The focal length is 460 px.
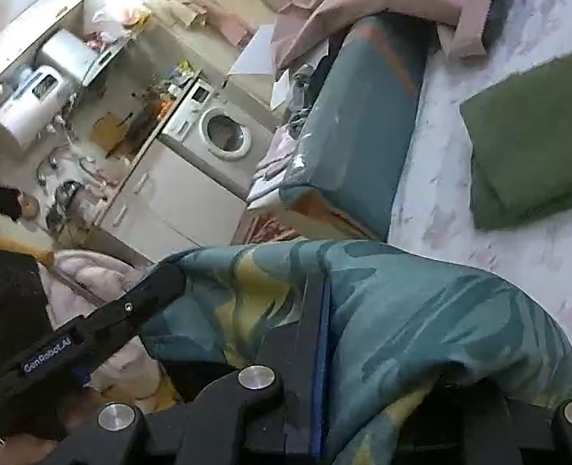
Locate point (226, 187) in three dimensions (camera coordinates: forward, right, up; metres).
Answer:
(2.727, -0.359, 0.262)

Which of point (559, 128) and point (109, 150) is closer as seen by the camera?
point (559, 128)

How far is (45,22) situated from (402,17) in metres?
2.376

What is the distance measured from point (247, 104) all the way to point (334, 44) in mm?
1965

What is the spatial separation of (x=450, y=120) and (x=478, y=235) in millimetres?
305

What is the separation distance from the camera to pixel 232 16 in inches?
107.80

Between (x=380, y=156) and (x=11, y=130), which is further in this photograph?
(x=11, y=130)

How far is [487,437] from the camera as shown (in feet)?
0.222

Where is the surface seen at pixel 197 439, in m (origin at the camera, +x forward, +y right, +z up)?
(0.073, -0.016, -0.036)

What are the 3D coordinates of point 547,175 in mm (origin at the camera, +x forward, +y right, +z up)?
(479, 307, 62)

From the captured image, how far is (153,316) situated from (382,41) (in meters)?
0.875

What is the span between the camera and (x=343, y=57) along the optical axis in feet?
2.895

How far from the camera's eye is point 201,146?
8.687 feet

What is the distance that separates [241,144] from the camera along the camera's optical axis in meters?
2.777

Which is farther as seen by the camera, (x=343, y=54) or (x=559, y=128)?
(x=343, y=54)

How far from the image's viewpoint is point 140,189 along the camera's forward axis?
2.403 meters

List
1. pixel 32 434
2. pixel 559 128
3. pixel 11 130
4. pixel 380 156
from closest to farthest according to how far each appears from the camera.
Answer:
pixel 32 434
pixel 559 128
pixel 380 156
pixel 11 130

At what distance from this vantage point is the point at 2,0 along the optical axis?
208.1 cm

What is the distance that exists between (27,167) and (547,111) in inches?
106.32

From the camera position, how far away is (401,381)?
0.079 m

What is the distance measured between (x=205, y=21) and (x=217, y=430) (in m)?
3.078

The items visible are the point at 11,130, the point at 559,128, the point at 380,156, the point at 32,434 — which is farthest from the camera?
the point at 11,130

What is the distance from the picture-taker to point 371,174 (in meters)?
0.794
